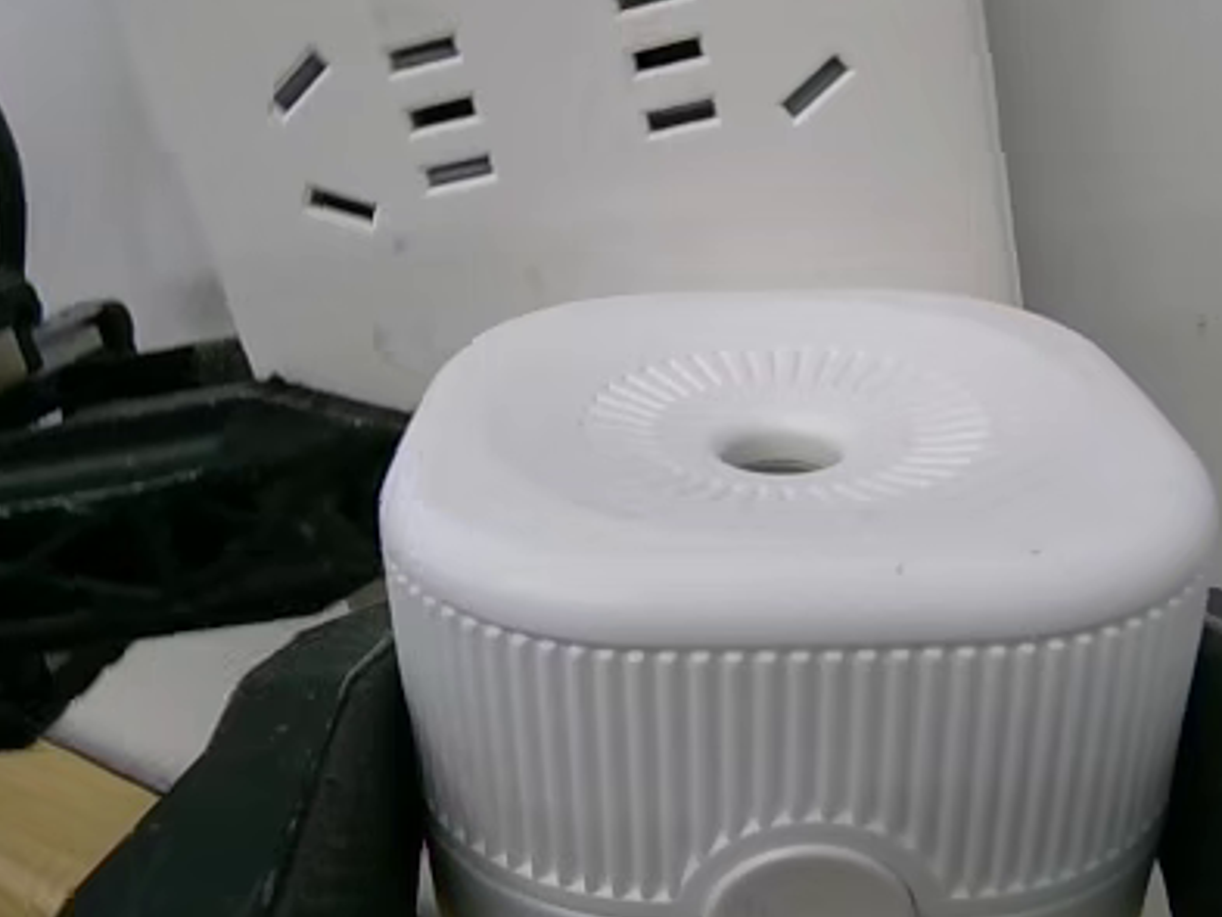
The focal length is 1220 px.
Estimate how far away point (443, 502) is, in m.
0.075
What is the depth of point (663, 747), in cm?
7.0
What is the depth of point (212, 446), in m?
0.130
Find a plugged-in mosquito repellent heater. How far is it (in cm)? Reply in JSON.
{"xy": [800, 595], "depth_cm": 6.7}
